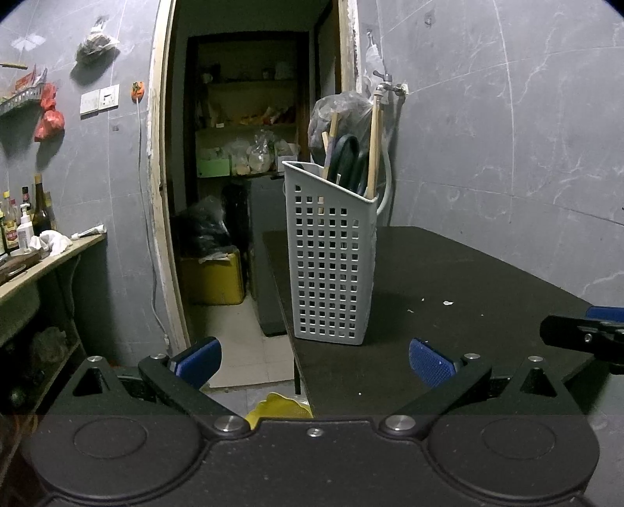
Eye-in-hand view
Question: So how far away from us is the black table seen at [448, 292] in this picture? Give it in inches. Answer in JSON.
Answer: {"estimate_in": 16}

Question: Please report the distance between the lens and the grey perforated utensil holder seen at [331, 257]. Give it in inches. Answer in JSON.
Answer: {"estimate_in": 10}

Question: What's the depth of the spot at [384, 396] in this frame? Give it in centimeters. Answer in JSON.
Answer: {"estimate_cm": 21}

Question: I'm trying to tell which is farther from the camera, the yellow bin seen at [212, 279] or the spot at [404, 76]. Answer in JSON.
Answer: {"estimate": "yellow bin seen at [212, 279]"}

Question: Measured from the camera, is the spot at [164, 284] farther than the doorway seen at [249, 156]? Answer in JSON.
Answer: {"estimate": false}

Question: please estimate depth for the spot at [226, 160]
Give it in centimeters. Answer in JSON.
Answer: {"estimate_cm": 201}

